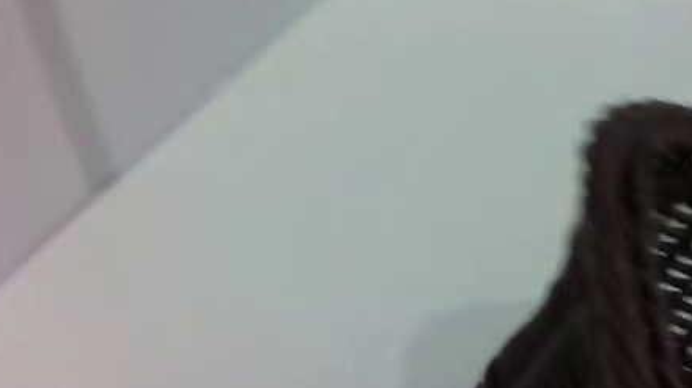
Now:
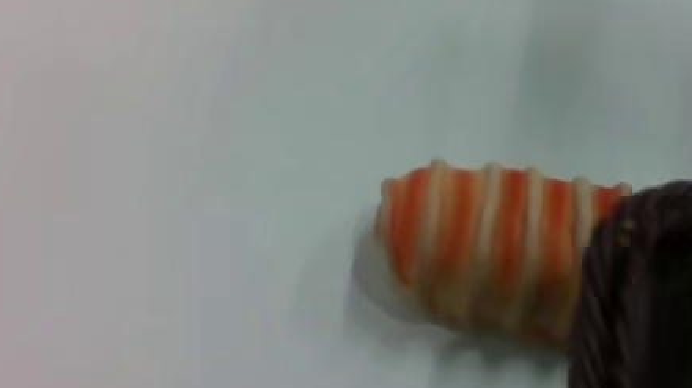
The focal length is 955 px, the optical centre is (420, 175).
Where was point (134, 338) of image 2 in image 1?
[529, 218]
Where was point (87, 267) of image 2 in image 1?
[502, 160]
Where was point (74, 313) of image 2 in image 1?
[488, 190]
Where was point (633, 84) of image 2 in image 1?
out of view
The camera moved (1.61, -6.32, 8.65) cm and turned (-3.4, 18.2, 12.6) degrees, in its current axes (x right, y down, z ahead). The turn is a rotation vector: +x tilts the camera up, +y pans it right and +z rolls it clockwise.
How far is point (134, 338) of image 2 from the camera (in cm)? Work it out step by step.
In image 1: (529, 218)
Lens distortion: small
Corrected for the turn = (529, 218) rotated by (3.4, -18.2, -12.6) degrees = (225, 170)
Parallax in y = 170 - 338 = -168 px
Pixels from centre = 170 - 175 = -5 px
Depth = (focal length * move down - pixels from centre * move ahead) / parallax = (955 * (-6.32) - (-5) * 8.65) / (-168) = (-6035.6 - (-43.25)) / (-168) = -5992.35 / (-168) = 35.7 cm
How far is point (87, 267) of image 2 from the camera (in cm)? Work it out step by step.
In image 1: (502, 160)
Lens distortion: small
Corrected for the turn = (502, 160) rotated by (3.4, -18.2, -12.6) degrees = (185, 118)
Parallax in y = 118 - 267 = -149 px
Pixels from centre = 118 - 175 = -57 px
Depth = (focal length * move down - pixels from centre * move ahead) / parallax = (955 * (-6.32) - (-57) * 8.65) / (-149) = (-6035.6 - (-493.05)) / (-149) = -5542.55 / (-149) = 37.2 cm
